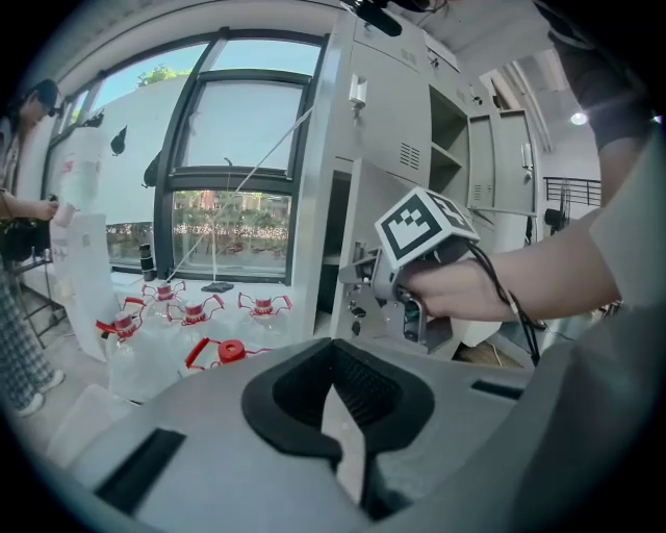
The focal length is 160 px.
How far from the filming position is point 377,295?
0.560ft

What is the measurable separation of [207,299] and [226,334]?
0.200 meters

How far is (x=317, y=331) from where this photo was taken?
0.428m

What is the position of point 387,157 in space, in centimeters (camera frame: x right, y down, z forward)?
(14.2, -26.8, 34.1)

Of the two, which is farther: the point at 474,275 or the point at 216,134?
the point at 216,134

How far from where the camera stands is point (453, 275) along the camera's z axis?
13.4cm

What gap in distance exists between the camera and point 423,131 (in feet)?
1.135

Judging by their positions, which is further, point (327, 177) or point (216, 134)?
point (216, 134)

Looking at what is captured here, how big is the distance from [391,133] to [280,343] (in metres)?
0.694

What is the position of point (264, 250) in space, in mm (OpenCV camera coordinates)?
(-472, -96, 1071)

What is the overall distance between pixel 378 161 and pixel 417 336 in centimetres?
38.0

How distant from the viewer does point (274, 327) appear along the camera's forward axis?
0.532 m

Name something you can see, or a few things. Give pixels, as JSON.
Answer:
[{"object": "window", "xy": [244, 177]}]

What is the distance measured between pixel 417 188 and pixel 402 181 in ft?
0.929

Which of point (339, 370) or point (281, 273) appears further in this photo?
point (281, 273)

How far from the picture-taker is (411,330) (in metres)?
0.157

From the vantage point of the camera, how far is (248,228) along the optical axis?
3.257 feet

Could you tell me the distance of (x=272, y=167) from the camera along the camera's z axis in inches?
34.94
